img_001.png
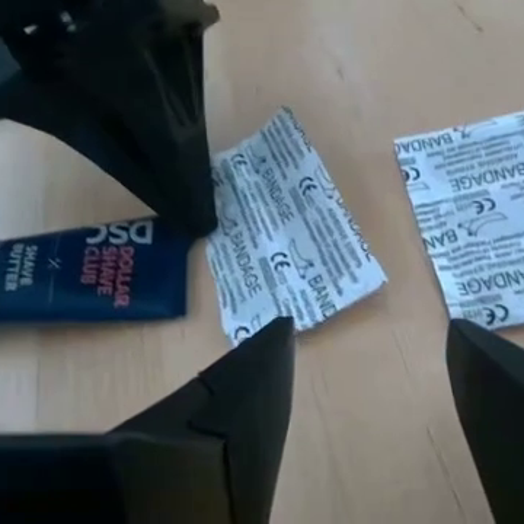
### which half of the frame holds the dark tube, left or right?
Left

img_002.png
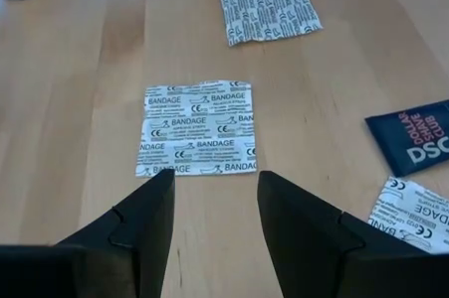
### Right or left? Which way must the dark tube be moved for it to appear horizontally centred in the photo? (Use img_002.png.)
Left

